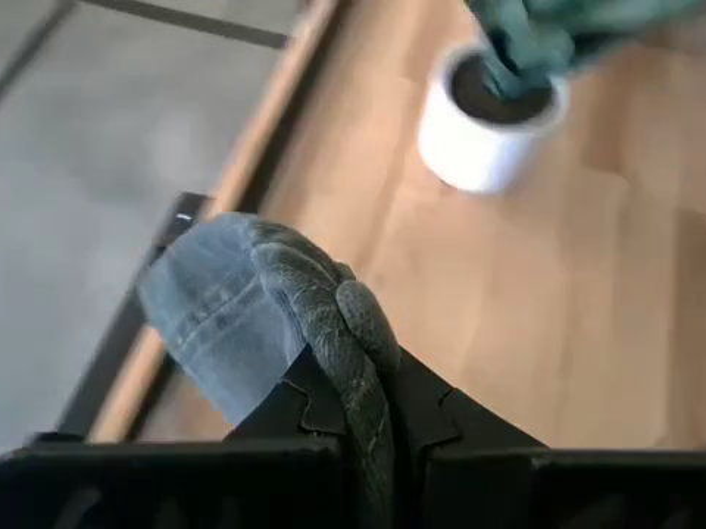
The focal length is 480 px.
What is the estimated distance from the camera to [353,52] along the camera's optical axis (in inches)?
20.06

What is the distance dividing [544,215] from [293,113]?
0.831 feet

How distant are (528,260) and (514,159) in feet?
0.28

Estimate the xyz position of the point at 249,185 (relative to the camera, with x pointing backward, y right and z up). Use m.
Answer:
(-0.432, -0.095, 0.072)

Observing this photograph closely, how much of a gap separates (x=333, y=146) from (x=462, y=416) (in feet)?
1.35

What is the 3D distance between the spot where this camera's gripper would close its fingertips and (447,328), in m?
0.28

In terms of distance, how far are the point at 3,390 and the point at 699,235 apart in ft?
4.88

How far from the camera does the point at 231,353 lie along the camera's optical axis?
0.13 metres

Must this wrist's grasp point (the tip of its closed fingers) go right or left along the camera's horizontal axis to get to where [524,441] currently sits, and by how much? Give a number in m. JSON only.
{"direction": "right", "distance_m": 0.020}

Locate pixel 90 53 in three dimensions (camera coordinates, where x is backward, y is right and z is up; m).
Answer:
(-1.725, -0.991, 0.798)

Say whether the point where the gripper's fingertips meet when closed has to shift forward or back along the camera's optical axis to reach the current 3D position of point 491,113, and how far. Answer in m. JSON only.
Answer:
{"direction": "forward", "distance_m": 0.249}

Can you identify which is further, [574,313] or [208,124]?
[208,124]

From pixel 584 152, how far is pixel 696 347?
190 millimetres

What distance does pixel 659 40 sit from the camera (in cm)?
51.7

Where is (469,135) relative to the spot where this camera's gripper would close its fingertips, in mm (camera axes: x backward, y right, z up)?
(-252, 84, 116)

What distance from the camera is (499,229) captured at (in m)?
0.42

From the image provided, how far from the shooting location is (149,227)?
1420 millimetres

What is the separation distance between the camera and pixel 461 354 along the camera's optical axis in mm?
369

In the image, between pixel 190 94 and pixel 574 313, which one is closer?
pixel 574 313

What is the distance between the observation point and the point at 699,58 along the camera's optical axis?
1.659 ft

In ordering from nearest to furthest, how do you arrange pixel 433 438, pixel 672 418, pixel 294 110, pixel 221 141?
pixel 433 438, pixel 672 418, pixel 294 110, pixel 221 141

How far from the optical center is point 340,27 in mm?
526

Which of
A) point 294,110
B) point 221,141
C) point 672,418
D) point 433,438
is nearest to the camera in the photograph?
point 433,438

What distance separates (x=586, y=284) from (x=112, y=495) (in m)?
0.42

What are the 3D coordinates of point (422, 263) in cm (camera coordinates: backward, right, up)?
(-40.1, 5.7, 0.1)

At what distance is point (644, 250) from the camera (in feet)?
1.34

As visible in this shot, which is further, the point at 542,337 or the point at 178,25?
the point at 178,25
